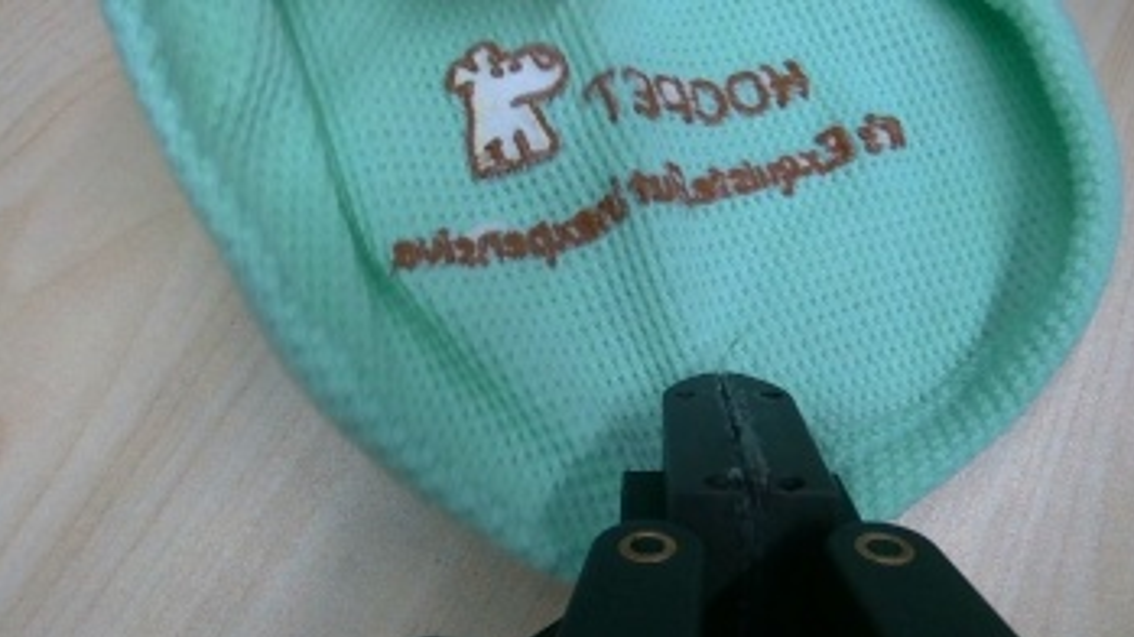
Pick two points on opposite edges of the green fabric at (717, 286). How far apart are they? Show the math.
Actual size: about 12.0 cm
Edge pixels: (245, 286), (1099, 286)
Size in the image = 1099 - 245 = 854 px
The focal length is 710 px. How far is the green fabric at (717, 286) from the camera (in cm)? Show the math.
Distance from the camera = focal length * actual size / size in the image = 710 * 12.0 / 854 = 10.0 cm
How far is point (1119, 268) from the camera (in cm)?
13.0
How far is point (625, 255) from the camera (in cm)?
9.8
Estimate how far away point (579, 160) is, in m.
0.101
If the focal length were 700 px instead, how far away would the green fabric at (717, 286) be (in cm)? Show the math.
Distance from the camera = focal length * actual size / size in the image = 700 * 12.0 / 854 = 9.8 cm
